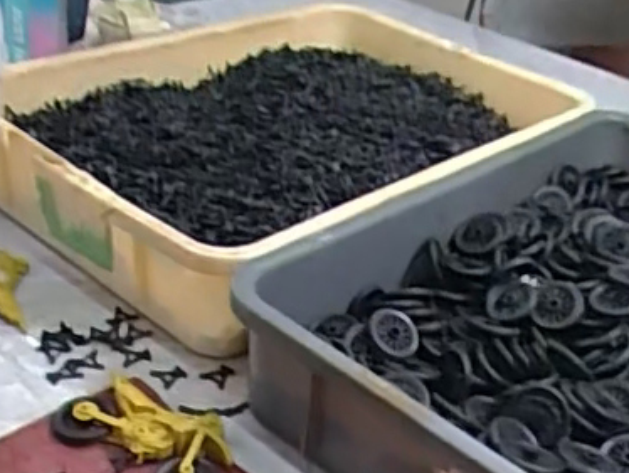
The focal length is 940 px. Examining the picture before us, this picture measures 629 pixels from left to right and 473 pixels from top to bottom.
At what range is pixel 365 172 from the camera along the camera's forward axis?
818 millimetres

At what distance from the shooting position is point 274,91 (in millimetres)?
908

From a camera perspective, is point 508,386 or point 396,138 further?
point 396,138

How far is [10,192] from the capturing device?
77.5cm

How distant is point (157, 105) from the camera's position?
0.873 metres

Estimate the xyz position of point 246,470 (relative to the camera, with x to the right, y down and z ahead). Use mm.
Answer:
(-43, 146, 581)

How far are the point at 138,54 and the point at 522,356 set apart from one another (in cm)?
49.6

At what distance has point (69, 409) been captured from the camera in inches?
22.88

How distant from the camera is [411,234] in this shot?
27.74 inches

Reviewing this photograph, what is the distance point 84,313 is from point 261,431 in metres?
0.173

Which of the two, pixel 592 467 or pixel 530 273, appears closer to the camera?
pixel 592 467

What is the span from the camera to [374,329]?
0.636 metres

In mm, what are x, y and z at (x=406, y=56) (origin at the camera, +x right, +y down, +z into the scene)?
(101, -199, 1042)

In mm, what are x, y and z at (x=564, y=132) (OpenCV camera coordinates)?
(229, -95, 859)

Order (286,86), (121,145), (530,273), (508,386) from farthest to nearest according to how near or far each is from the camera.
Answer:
1. (286,86)
2. (121,145)
3. (530,273)
4. (508,386)

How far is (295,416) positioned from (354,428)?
0.223 feet

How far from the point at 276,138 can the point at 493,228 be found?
219mm

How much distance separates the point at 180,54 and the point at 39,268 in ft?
1.049

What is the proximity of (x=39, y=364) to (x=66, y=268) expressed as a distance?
12.1 centimetres

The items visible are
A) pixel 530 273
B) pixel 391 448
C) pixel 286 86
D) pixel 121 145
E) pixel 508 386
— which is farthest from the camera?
pixel 286 86

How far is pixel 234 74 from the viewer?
3.148ft

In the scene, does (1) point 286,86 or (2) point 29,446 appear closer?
(2) point 29,446

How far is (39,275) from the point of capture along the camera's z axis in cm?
73.3
